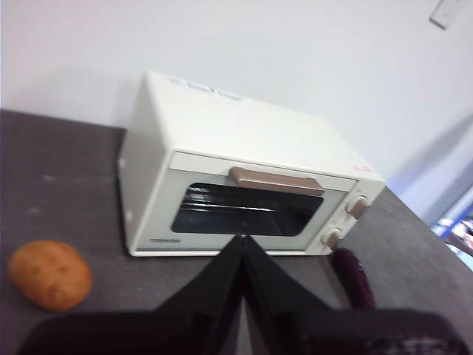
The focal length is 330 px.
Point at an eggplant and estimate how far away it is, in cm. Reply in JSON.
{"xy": [355, 277], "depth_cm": 58.4}
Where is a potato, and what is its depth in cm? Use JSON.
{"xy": [51, 274], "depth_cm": 35.1}
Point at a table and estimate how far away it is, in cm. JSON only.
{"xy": [52, 178], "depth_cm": 53.0}
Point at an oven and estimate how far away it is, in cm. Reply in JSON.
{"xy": [244, 178], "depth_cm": 38.4}
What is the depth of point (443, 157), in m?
1.379
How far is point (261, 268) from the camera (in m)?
0.099
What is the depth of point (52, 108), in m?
0.650
